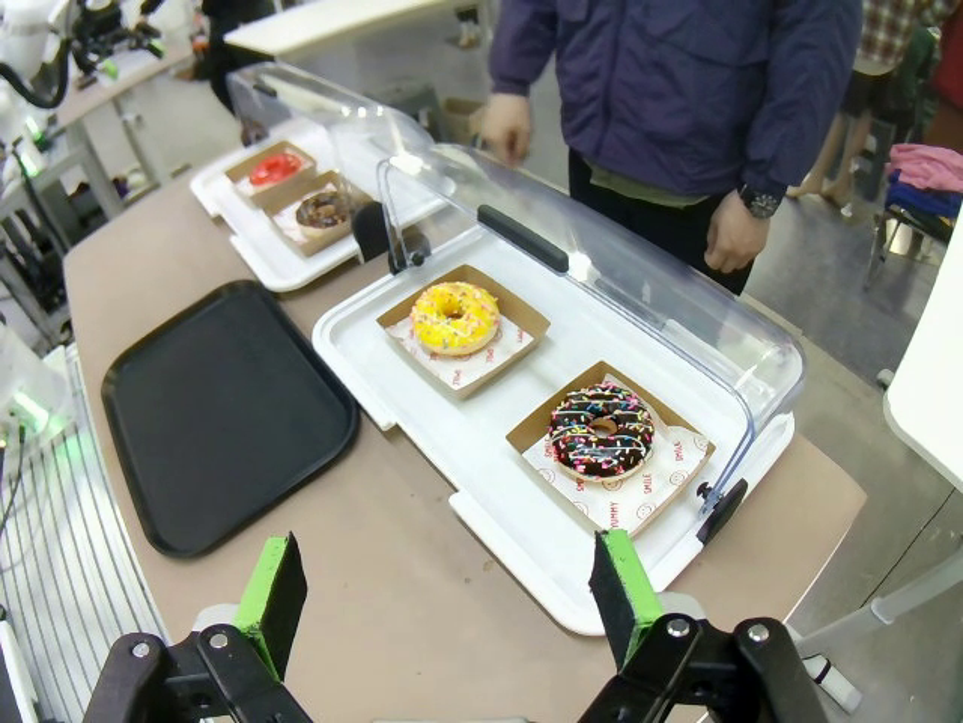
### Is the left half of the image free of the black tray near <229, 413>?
no

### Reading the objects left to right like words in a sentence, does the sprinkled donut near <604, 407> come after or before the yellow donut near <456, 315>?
after

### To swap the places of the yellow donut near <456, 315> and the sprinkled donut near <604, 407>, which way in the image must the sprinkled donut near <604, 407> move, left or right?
left

